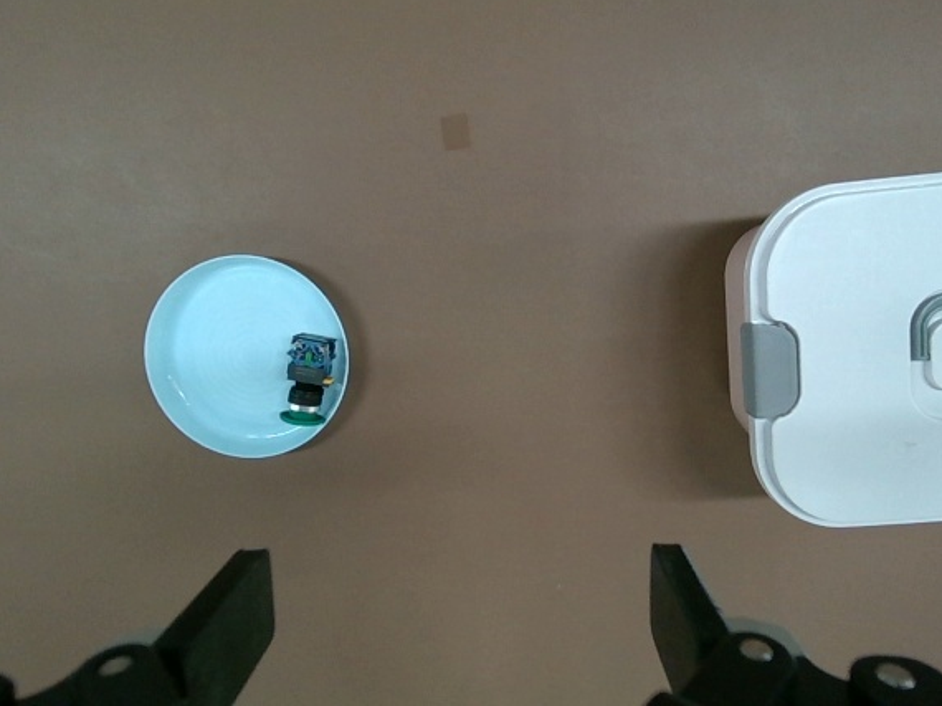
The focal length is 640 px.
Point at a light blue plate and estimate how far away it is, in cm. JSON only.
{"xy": [223, 324], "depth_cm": 58.8}
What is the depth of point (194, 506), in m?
0.61
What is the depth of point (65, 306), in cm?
59.1
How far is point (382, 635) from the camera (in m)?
0.62
